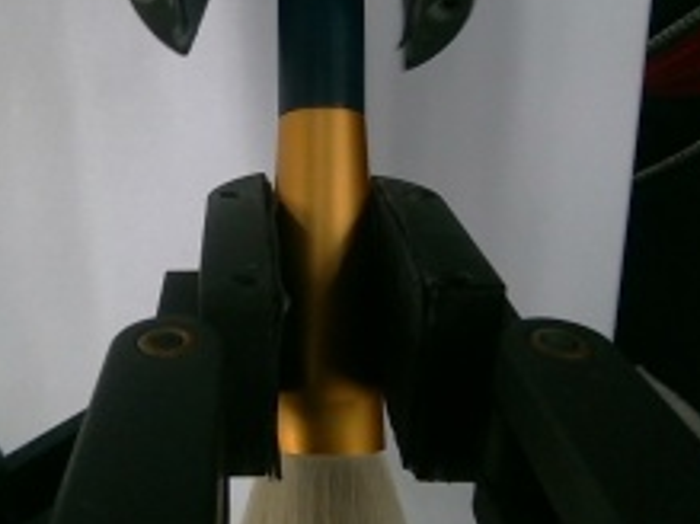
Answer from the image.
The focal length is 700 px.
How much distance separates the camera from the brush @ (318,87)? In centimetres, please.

8.6 cm.

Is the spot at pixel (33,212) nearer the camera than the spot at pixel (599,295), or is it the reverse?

The spot at pixel (33,212).

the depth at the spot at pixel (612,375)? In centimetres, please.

7.0 cm.

